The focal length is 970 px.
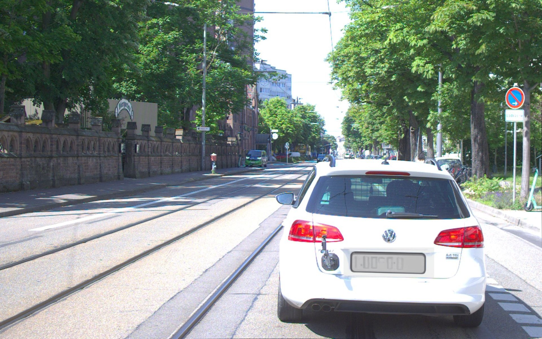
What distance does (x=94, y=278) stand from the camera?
11.5m

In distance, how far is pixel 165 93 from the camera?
66.3 metres

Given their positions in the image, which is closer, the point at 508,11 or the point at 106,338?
the point at 106,338

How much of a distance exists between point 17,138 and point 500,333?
85.4 feet

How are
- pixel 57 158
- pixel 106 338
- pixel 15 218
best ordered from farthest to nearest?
1. pixel 57 158
2. pixel 15 218
3. pixel 106 338

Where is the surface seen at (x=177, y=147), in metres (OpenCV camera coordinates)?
(-5.68, -1.14, 59.83)

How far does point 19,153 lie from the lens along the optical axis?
105 ft

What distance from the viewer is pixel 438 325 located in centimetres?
707

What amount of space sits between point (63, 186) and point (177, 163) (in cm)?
2392

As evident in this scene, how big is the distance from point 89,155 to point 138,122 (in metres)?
10.6

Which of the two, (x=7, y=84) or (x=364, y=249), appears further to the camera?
(x=7, y=84)

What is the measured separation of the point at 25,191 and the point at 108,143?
12.5 meters

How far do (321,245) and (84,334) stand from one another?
2.23m

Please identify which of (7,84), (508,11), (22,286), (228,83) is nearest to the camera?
(22,286)

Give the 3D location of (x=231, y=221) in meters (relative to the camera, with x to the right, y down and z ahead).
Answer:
(-0.84, 1.21, 21.21)

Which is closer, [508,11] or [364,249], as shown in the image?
[364,249]

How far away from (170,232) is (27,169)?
51.3 feet

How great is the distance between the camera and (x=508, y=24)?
86.8 feet

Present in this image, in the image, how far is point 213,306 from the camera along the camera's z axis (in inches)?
371

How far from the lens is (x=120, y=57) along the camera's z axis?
53351 mm

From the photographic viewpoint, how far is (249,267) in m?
13.0

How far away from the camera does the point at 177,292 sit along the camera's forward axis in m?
10.5

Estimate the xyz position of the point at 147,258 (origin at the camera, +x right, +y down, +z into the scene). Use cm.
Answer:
(-178, 134, 1415)
